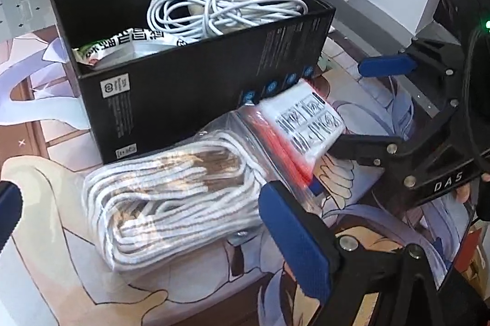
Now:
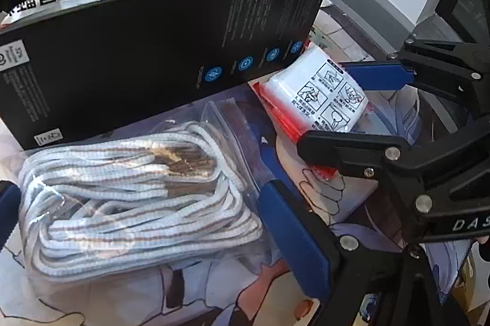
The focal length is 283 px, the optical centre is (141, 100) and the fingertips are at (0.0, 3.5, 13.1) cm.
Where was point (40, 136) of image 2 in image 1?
[120, 150]
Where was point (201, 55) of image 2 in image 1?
[243, 82]
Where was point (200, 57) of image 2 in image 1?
[242, 84]
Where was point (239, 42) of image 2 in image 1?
[268, 71]
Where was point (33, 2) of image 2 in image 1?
[113, 42]
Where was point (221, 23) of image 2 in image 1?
[257, 58]
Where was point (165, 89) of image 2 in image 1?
[214, 108]
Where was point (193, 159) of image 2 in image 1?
[223, 160]
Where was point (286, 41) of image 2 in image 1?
[301, 67]
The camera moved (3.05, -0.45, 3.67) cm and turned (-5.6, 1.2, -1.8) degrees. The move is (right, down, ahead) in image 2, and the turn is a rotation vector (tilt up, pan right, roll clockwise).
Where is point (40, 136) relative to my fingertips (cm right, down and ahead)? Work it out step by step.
Match in image 1: (120, 150)
Lens distortion: small
Without the rotation = (120, 150) rotated by (5.6, -1.2, 1.8) degrees = (113, 121)
Disparity in x = 113 - 40 = 73 px
Pixels from centre = 113 - 141 = -28 px
Depth = (focal length · move right - pixels from centre · move ahead) / disparity = (283 · 3.05 - (-28) · 3.67) / 73 = (863.15 - (-102.76)) / 73 = 965.91 / 73 = 13.2 cm
Right of the camera ≈ -5.0 cm
Down from the camera ≈ 1.8 cm
From the fingertips = (right, down, depth) - fingertips = (-5.0, 1.8, 13.2) - (0.0, 3.5, 13.1) = (-5.0, -1.7, 0.1) cm
Would the fingertips close on that exact spot? maybe
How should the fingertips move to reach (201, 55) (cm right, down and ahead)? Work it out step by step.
Match in image 1: (243, 82)
Lens distortion: too large to triangulate
Depth by eye ≈ 12.5 cm
Right of the camera = (x - centre x) · depth / focal length = (201 - 141) · 12.5 / 283 = 2.7 cm
Down from the camera = (y - centre y) · depth / focal length = (55 - 100) · 12.5 / 283 = -2.0 cm
From the fingertips = (right, down, depth) - fingertips = (2.7, -2.0, 12.5) - (0.0, 3.5, 13.1) = (2.7, -5.5, -0.6) cm
Would the fingertips close on that exact spot? no
